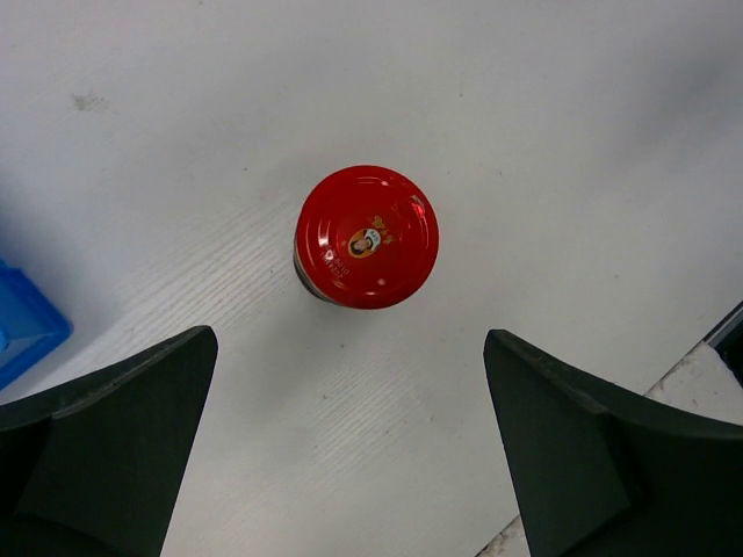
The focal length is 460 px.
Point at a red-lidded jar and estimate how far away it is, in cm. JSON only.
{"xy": [367, 226], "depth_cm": 19.7}
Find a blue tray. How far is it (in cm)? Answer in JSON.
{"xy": [31, 325], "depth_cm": 26.3}
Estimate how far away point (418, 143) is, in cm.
34.6
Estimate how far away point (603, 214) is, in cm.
37.1
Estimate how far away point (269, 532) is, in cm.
32.0
